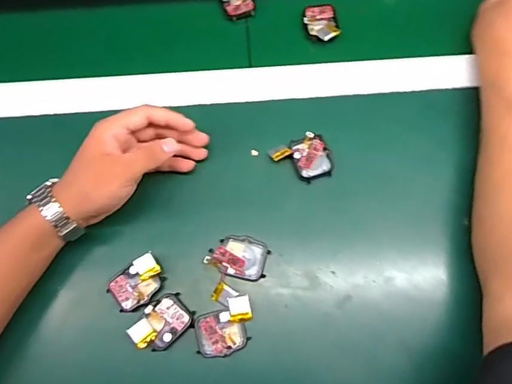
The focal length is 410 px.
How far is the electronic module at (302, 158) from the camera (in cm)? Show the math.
Edge pixels: (272, 161), (321, 136)
Actual size: about 5.6 cm
Size in pixels = sqrt((321 - 272)^2 + (161 - 136)^2) = 55 px
Distance = focal length * actual size / size in pixels = 410 * 5.6 / 55 = 41.7 cm
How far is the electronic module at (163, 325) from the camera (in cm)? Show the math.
Edge pixels: (136, 347), (183, 302)
Actual size: about 5.8 cm
Size in pixels = sqrt((183 - 136)^2 + (347 - 302)^2) = 65 px
Distance = focal length * actual size / size in pixels = 410 * 5.8 / 65 = 36.6 cm
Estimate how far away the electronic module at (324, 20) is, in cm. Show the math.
Edge pixels: (303, 23), (337, 23)
Actual size: about 3.9 cm
Size in pixels = 337 - 303 = 34 px
Distance = focal length * actual size / size in pixels = 410 * 3.9 / 34 = 47.0 cm
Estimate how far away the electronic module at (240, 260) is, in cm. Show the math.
Edge pixels: (209, 249), (264, 266)
Actual size: about 5.5 cm
Size in pixels = sqrt((264 - 209)^2 + (266 - 249)^2) = 58 px
Distance = focal length * actual size / size in pixels = 410 * 5.5 / 58 = 38.9 cm
